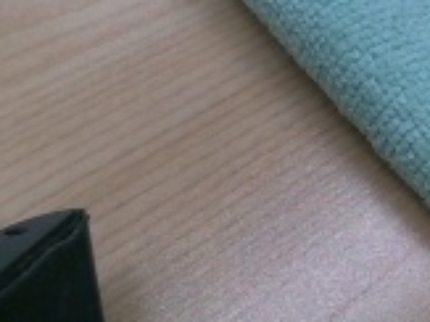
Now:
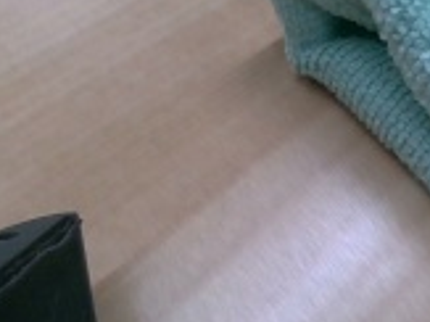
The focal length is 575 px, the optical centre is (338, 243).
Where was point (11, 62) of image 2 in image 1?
[124, 142]
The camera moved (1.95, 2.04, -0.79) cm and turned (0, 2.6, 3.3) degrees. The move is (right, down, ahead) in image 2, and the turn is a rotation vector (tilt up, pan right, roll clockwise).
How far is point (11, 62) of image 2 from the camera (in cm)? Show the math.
Same point in image 1: (124, 142)
Lens distortion: small
Without the rotation = (124, 142) rotated by (0, -2.6, -3.3) degrees = (88, 154)
Parallax in y = 154 - 62 = 92 px
Pixels from centre = 154 - 243 = -89 px
Depth = (focal length × move down - pixels from centre × move ahead) / parallax = (575 × 2.04 - (-89) × (-0.79)) / 92 = (1173 - 70.31) / 92 = 1102.69 / 92 = 12.0 cm
